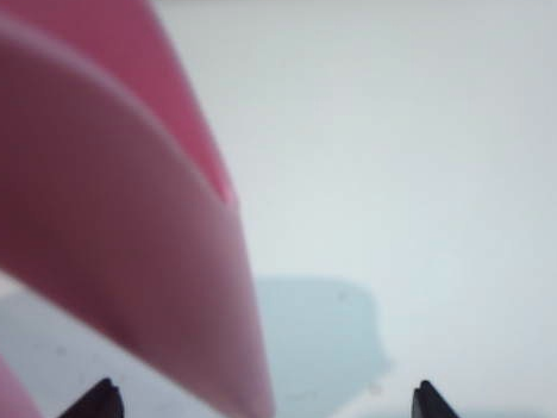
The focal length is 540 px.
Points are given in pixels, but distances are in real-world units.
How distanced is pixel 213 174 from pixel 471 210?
135mm

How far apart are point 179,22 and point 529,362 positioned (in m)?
0.31

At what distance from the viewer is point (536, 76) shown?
29.6 centimetres

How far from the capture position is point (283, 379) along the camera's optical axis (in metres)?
0.22

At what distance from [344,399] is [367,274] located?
0.06 metres

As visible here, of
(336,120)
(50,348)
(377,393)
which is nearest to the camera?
(377,393)

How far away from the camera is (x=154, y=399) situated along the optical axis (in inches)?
8.90

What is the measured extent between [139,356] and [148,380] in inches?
0.42

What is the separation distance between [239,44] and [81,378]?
8.76 inches

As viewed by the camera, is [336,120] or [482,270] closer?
[482,270]

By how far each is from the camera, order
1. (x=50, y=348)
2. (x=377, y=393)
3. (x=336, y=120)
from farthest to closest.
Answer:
(x=336, y=120)
(x=50, y=348)
(x=377, y=393)

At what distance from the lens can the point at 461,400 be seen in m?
0.20

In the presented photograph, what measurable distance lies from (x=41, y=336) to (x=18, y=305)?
0.02 metres

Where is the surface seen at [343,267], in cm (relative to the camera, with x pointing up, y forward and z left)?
(-2.7, 24.6, -3.0)

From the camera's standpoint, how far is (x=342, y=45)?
340mm

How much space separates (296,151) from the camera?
0.959 feet

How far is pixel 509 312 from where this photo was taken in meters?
0.22

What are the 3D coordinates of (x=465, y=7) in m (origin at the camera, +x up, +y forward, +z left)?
(0.132, 0.343, -0.122)

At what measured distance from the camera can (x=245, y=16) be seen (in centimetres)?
37.5

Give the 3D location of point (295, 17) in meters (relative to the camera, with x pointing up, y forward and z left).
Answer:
(0.131, 0.366, -0.012)

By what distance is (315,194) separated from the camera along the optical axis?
27.3 cm

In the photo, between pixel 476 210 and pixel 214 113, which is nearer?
pixel 476 210

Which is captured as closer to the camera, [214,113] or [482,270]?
[482,270]
